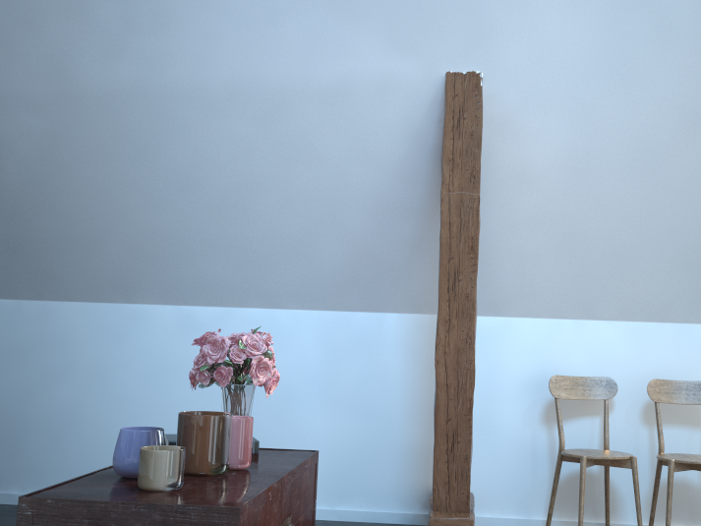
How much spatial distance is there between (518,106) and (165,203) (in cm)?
159

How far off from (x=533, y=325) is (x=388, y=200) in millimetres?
923

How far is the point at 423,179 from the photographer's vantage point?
3.66m

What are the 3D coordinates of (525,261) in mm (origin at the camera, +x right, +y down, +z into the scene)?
(777, -9, 3834)

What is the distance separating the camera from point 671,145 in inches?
135

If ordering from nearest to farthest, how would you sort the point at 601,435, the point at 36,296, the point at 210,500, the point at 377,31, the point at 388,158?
the point at 210,500 < the point at 377,31 < the point at 388,158 < the point at 601,435 < the point at 36,296

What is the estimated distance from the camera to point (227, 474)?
2070 mm

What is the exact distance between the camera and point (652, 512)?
12.3ft

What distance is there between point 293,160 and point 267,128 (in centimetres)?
18

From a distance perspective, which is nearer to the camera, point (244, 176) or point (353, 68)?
point (353, 68)

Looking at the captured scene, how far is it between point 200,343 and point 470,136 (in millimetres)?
1511

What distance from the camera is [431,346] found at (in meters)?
4.06

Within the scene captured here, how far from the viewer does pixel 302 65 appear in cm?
343

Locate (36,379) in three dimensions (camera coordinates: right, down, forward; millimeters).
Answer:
(-1483, 548, 4272)

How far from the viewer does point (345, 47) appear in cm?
337

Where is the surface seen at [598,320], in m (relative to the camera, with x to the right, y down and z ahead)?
(1.14, 0.26, 3.97)

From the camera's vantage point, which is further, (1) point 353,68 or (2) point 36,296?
(2) point 36,296

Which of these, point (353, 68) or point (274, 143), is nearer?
point (353, 68)

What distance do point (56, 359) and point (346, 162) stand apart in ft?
5.72

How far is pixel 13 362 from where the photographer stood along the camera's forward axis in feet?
14.1

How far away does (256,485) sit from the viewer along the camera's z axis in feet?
6.28

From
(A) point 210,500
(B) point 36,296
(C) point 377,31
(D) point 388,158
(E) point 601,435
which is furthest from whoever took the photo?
(B) point 36,296

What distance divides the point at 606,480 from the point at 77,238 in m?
2.61
